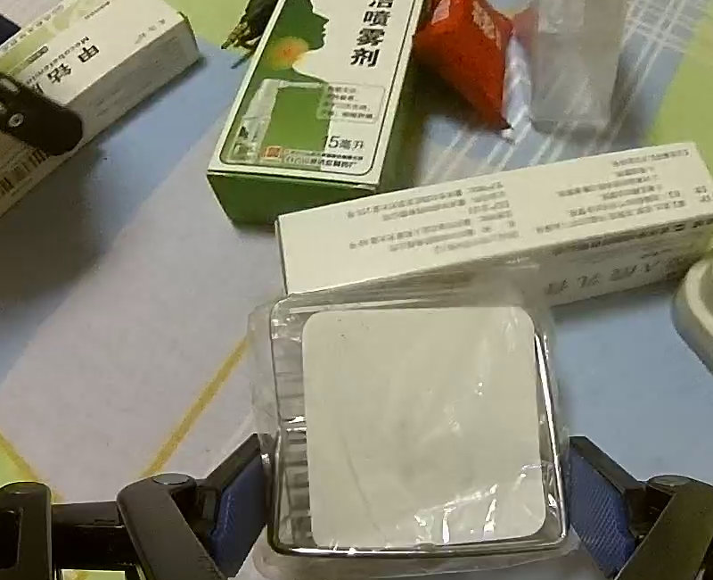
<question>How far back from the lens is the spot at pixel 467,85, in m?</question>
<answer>Depth: 0.224 metres.</answer>
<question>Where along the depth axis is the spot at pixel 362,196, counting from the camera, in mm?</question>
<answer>199 millimetres from the camera.</answer>
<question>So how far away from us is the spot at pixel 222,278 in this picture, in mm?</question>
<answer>Around 221 millimetres.</answer>
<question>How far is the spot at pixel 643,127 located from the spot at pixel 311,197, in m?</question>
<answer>Close to 0.126 metres.</answer>
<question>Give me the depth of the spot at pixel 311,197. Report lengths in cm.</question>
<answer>The depth is 20.4 centimetres.</answer>
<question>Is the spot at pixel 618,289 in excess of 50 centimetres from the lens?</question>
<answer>No</answer>
